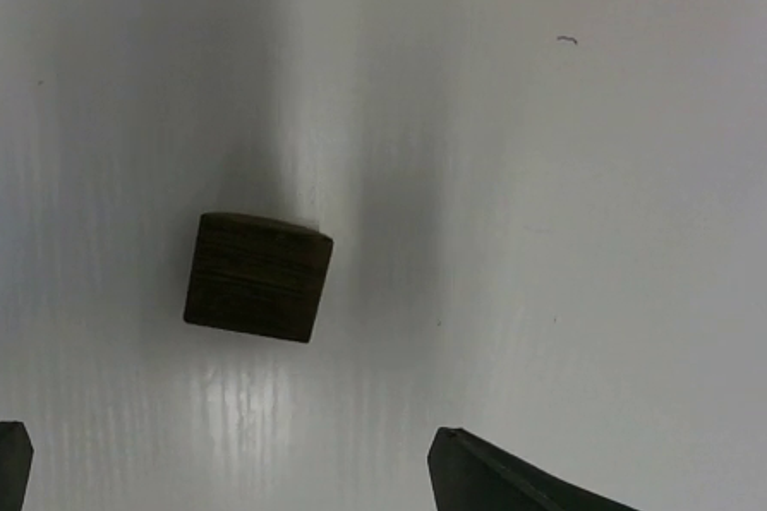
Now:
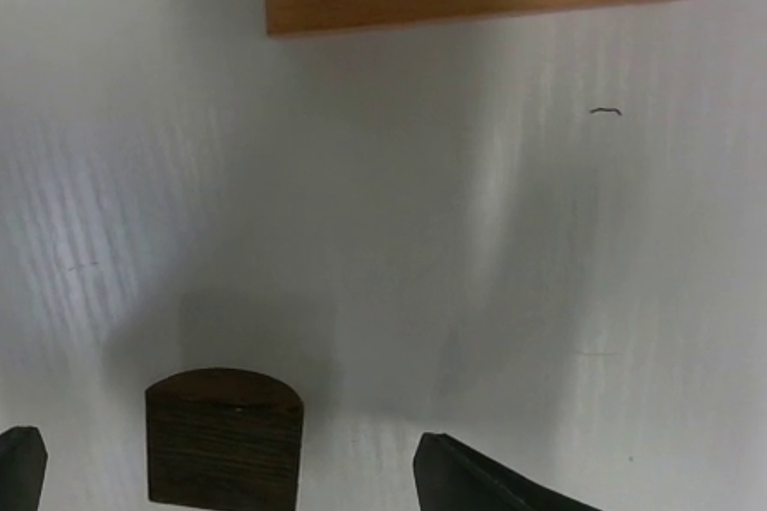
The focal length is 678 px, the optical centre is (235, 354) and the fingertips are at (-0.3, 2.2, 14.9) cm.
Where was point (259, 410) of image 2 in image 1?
[297, 238]
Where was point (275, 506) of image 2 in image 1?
[296, 328]
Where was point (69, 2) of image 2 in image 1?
out of view
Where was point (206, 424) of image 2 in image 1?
[249, 248]
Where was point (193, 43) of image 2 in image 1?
out of view
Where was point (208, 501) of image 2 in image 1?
[236, 322]
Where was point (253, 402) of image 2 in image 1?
[292, 231]
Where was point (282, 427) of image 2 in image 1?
[314, 254]
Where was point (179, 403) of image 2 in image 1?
[229, 226]
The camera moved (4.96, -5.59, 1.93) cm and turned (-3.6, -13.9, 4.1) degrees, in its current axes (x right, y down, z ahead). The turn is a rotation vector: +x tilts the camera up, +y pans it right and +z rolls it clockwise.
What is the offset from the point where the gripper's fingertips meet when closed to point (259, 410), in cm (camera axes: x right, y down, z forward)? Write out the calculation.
In image 1: (297, 238)
Lens distortion: small
Without the rotation = (297, 238) rotated by (3.6, 13.9, -4.1) degrees = (461, 175)
Disparity in y = 175 − 410 = -235 px
Pixels from centre = 175 − 354 = -179 px
Depth = (focal length × move down − pixels from centre × move ahead) ÷ disparity = (678 × (-5.59) − (-179) × 1.93) ÷ (-235) = (-3790.02 − (-345.47)) ÷ (-235) = -3444.55 ÷ (-235) = 14.7 cm
Right of the camera = (x − centre x) × depth ÷ focal length = (259 − 235) × 14.7 ÷ 678 = 0.5 cm
Down from the camera = (y − centre y) × depth ÷ focal length = (410 − 354) × 14.7 ÷ 678 = 1.2 cm
Offset = (right, down, depth) − fingertips = (0.5, 1.2, 14.7) − (-0.3, 2.2, 14.9) = (0.8, -1.0, -0.2) cm
Between the fingers? maybe
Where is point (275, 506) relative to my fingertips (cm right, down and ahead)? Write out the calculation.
In image 1: (296, 328)
Lens distortion: small
Without the rotation = (296, 328) rotated by (3.6, 13.9, -4.1) degrees = (466, 272)
Disparity in y = 272 − 506 = -234 px
Pixels from centre = 272 − 354 = -82 px
Depth = (focal length × move down − pixels from centre × move ahead) ÷ disparity = (678 × (-5.59) − (-82) × 1.93) ÷ (-234) = (-3790.02 − (-158.26)) ÷ (-234) = -3631.76 ÷ (-234) = 15.5 cm
Right of the camera = (x − centre x) × depth ÷ focal length = (275 − 235) × 15.5 ÷ 678 = 0.9 cm
Down from the camera = (y − centre y) × depth ÷ focal length = (506 − 354) × 15.5 ÷ 678 = 3.5 cm
Offset = (right, down, depth) − fingertips = (0.9, 3.5, 15.5) − (-0.3, 2.2, 14.9) = (1.2, 1.3, 0.6) cm
Between the fingers? maybe
